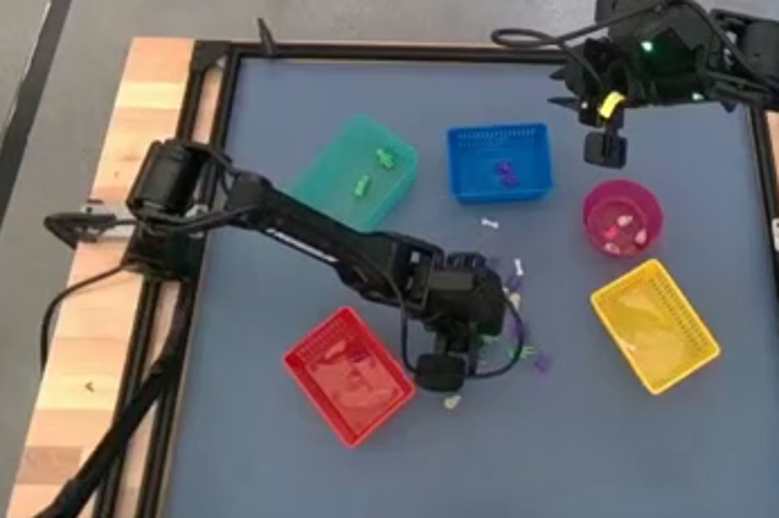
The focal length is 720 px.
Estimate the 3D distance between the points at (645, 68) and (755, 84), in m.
0.118
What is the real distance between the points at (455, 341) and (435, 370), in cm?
4.7
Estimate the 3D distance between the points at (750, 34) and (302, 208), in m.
0.466
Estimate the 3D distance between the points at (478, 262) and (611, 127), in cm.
30.2
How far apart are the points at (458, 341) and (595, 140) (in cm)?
34.5
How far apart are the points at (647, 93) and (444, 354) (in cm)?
42.4
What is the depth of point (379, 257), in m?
0.797
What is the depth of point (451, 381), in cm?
89.4
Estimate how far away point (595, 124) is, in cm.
77.3
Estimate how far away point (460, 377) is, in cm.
90.4
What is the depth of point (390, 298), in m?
0.803
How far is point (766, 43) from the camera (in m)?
0.635
